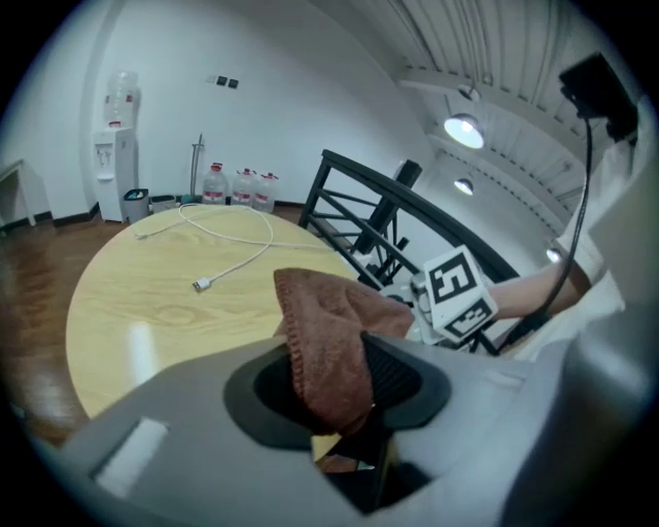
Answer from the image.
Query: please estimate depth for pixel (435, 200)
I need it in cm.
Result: 295.5
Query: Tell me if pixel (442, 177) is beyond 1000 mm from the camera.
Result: Yes.
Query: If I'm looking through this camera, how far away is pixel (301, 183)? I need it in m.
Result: 1.818
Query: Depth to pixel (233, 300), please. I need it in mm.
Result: 211
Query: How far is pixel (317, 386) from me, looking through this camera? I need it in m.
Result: 0.077
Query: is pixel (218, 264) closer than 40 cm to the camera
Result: Yes.
